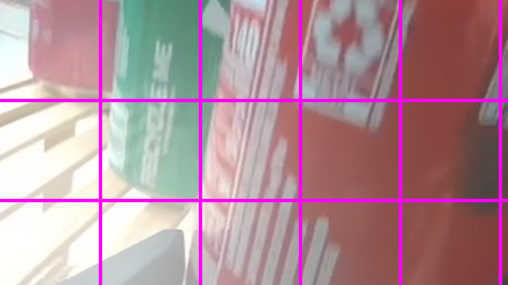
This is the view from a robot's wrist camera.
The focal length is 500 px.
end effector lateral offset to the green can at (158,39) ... 5.9 cm left
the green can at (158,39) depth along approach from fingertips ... 7.2 cm
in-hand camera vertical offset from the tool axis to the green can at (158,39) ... 3.9 cm up
